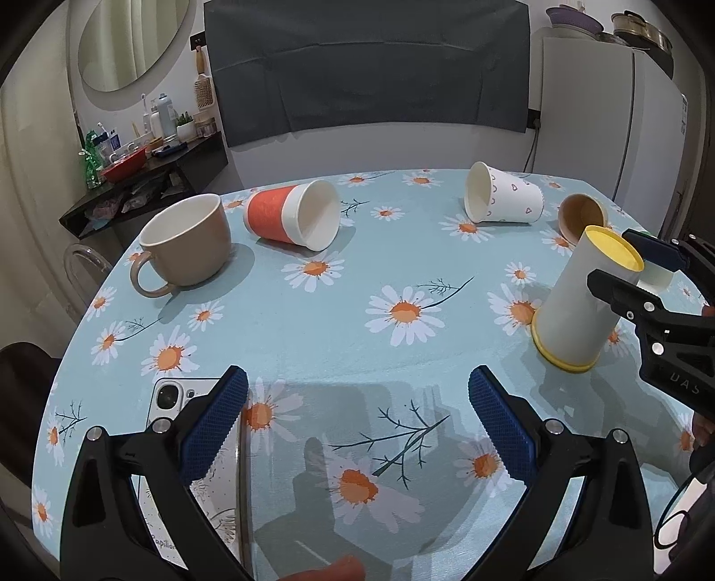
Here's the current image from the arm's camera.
Q: How far into the scene is the orange-sleeved cup at pixel (296,215), counting from the camera (millimeters)?
A: Looks like 232 millimetres.
Q: Next, the distance between the spot at pixel (410,351) and the orange-sleeved cup at pixel (296,215). (in millimeters)
A: My estimate is 148 millimetres.
Q: Find the distance between the spot at pixel (224,470) and the camera. (in millimeters)
A: Around 118 millimetres.
Q: Which one is more distant from the lens: the beige mug at pixel (187,243) or the spot at pixel (448,424)?
A: Looks like the beige mug at pixel (187,243).
Q: What's the z-distance of the spot at pixel (410,351) from the camera (millimeters)?
A: Around 187 millimetres.
Q: Along the viewing direction, how far away is the spot at pixel (321,62) (millimeters)?
A: Roughly 646 millimetres.
